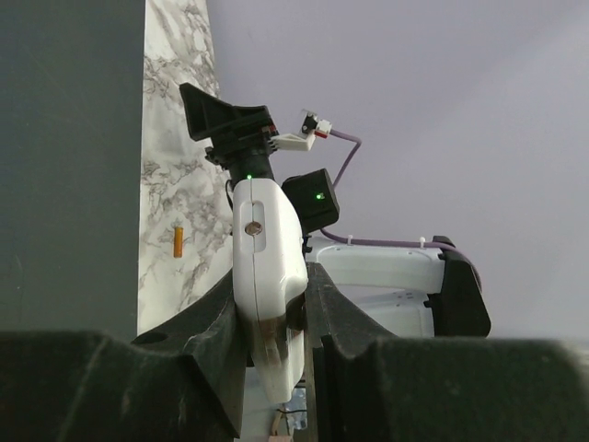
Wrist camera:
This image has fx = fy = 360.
**please estimate depth for the surface at (x=391, y=38)**
707 millimeters

**The surface at (x=39, y=406) — depth?**
30 millimeters

**Is the surface at (x=93, y=187) or the surface at (x=528, y=53) the nearer one?**
the surface at (x=93, y=187)

**The surface at (x=31, y=139) vs the surface at (x=479, y=100): is the first one nearer the camera? Write 1 for yes and 0 for no.**
1

